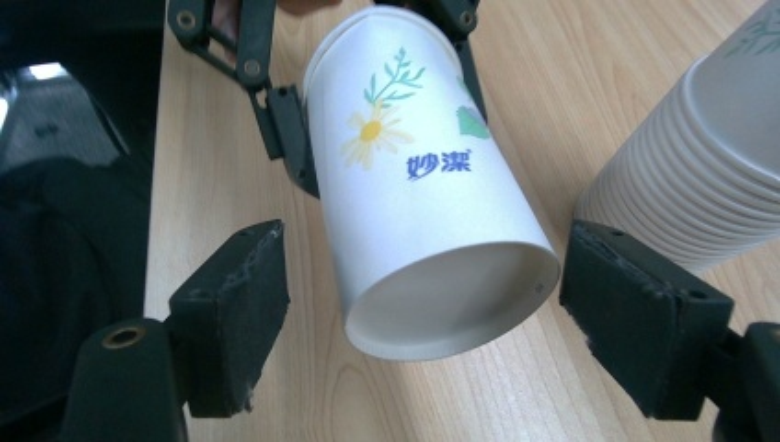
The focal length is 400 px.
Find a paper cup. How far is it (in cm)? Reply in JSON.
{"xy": [447, 267], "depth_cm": 8.7}
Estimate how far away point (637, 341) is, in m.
0.074
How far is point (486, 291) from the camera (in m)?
0.099
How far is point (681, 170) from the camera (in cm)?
15.7
